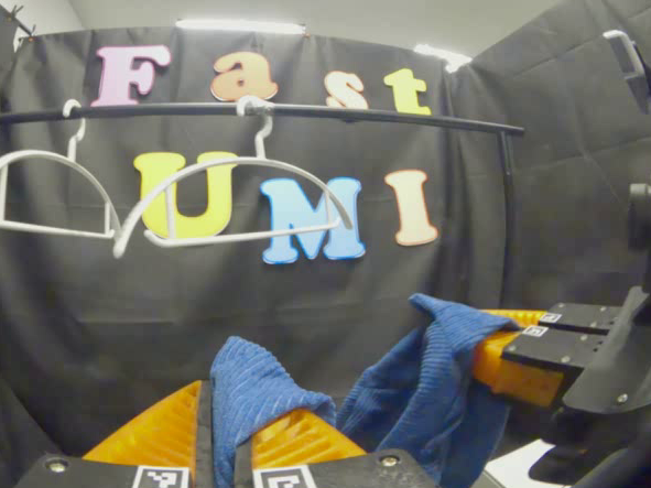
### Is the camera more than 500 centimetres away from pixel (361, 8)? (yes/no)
no

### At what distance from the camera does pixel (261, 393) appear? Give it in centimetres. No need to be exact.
It's roughly 12 centimetres from the lens.

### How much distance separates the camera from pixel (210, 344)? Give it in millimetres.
956 millimetres, roughly.

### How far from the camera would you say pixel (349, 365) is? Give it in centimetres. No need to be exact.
111 centimetres or so.

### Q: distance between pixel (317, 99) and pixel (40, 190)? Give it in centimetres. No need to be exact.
Close to 101 centimetres.

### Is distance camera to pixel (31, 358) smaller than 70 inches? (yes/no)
yes

